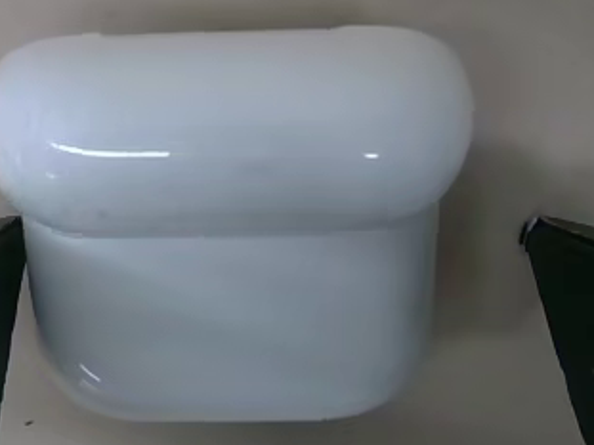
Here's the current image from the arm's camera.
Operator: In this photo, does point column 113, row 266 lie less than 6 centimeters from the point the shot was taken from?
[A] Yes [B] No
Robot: [B] No
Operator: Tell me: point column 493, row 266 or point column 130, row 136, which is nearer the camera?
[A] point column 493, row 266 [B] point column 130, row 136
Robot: [B] point column 130, row 136
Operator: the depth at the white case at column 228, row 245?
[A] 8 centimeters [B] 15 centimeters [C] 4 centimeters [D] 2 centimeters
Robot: [A] 8 centimeters
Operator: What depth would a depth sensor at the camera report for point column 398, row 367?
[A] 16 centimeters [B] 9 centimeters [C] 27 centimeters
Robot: [B] 9 centimeters
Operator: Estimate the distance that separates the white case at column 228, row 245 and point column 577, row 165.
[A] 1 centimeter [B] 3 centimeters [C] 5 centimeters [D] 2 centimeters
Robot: [C] 5 centimeters
